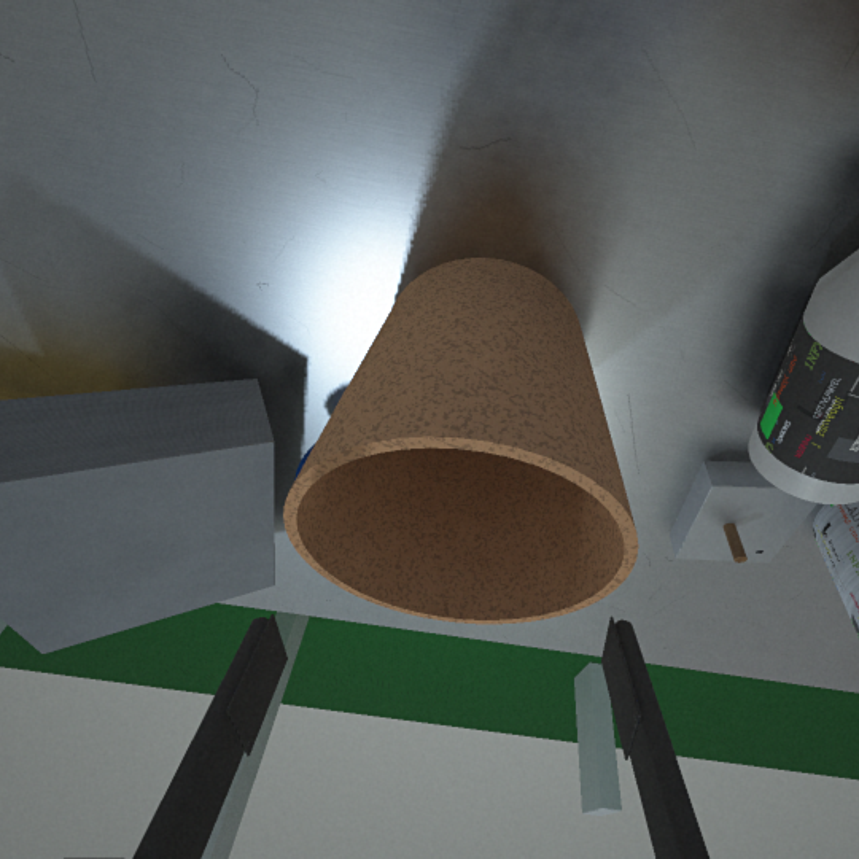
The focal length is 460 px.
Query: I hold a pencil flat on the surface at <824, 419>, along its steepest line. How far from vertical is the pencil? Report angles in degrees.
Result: 46
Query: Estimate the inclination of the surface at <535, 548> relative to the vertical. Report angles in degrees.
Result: 4
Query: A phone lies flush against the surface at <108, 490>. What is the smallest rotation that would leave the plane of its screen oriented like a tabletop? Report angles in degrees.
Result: 32
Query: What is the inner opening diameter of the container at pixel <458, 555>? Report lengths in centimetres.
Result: 10.4
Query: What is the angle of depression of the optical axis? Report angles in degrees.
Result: 43
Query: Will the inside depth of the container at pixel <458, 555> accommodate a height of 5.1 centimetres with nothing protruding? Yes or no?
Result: yes
